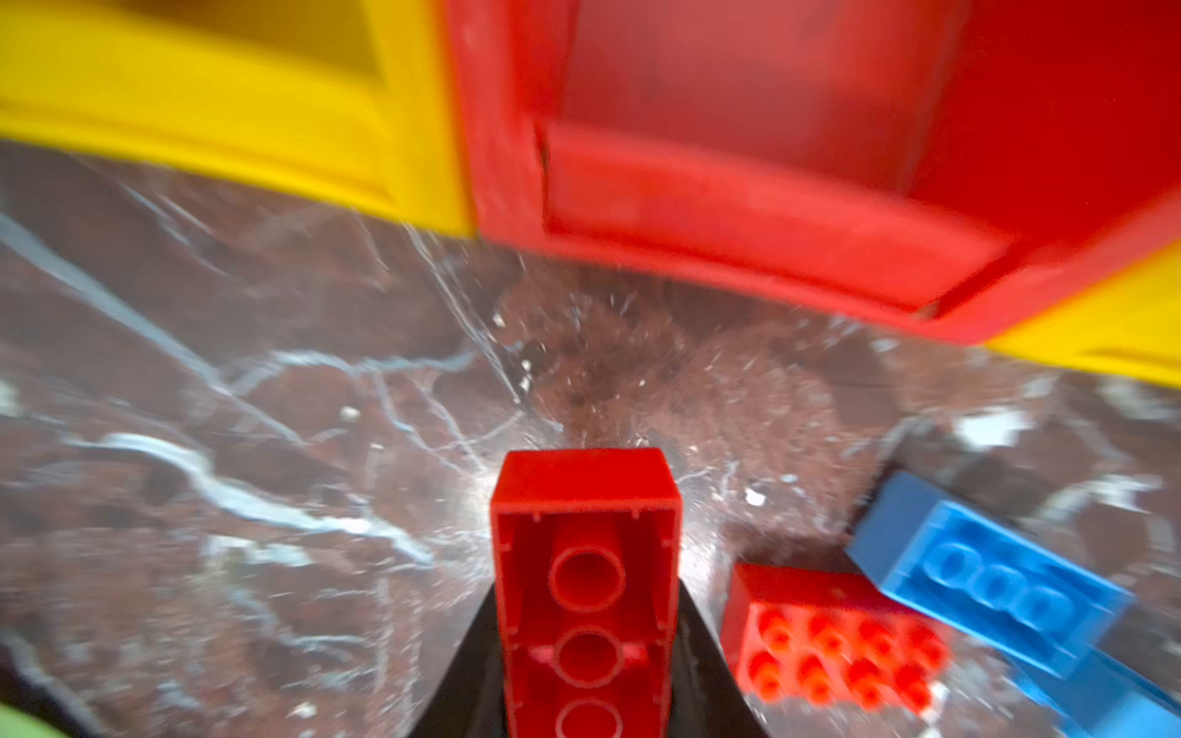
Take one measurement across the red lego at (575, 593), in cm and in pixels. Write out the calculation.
Real span ≈ 3.0 cm
Endpoints: (496, 593), (677, 593)
Apparent span = 677 - 496 = 181 px
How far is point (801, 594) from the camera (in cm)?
13.5
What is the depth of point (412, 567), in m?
0.15
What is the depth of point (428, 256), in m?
0.13
